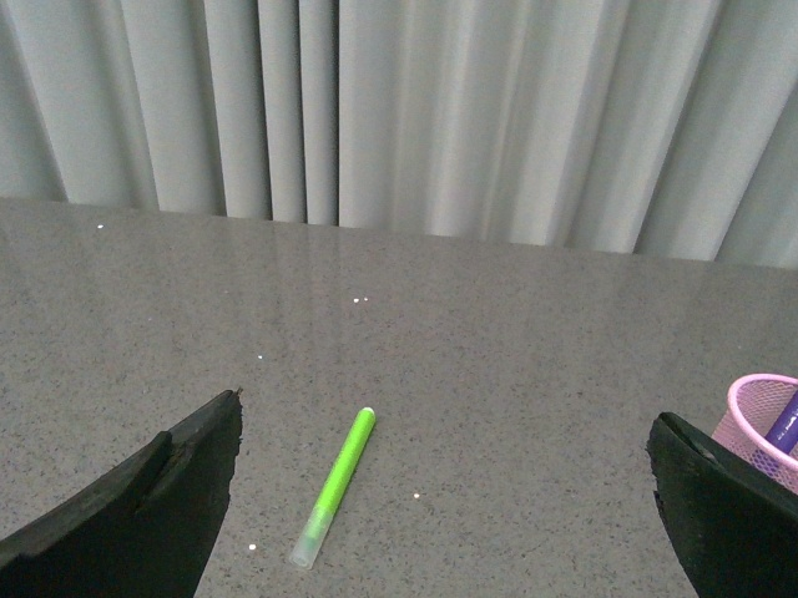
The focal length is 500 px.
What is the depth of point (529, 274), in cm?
63.7
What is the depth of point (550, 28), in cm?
57.8
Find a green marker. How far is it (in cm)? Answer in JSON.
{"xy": [328, 501], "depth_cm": 33.6}
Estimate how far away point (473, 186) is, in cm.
68.5
